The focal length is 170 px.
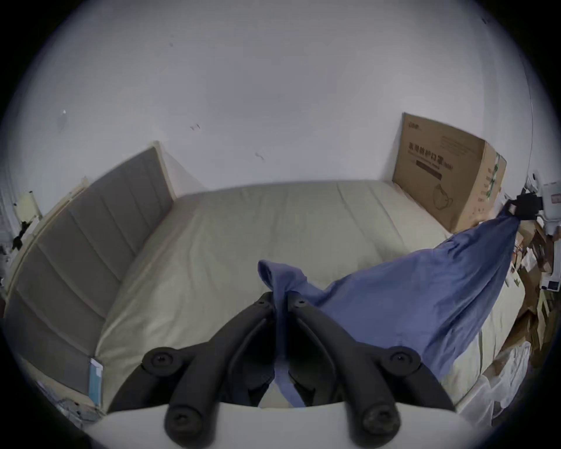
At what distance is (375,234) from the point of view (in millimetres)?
568

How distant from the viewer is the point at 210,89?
599mm

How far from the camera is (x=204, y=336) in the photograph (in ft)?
1.033

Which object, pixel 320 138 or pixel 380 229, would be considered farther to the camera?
pixel 320 138

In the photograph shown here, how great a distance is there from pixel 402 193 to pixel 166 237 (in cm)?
129.5

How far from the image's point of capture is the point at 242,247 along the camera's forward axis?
0.551 metres

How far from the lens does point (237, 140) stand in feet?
2.599

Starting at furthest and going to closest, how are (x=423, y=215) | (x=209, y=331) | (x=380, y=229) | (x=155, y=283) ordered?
(x=423, y=215) > (x=380, y=229) > (x=155, y=283) > (x=209, y=331)

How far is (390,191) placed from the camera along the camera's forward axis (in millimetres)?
858

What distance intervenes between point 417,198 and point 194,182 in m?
1.362

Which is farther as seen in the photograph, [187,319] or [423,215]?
[423,215]

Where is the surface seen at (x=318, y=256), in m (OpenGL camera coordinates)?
(0.118, -0.099, -0.506)

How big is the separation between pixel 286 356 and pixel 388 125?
3.886ft

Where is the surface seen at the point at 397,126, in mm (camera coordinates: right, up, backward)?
(751, 633, -770)

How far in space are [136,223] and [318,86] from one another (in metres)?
1.086

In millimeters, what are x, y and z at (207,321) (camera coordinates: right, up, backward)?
(-185, -242, -346)

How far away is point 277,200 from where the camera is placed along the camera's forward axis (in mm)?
791

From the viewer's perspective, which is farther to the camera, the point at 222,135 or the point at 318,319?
the point at 222,135

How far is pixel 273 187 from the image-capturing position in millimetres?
901

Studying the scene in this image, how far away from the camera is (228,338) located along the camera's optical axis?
6.1 centimetres

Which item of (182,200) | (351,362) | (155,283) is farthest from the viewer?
(182,200)

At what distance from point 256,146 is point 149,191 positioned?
0.607 metres

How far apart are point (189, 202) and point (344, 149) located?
94.9cm
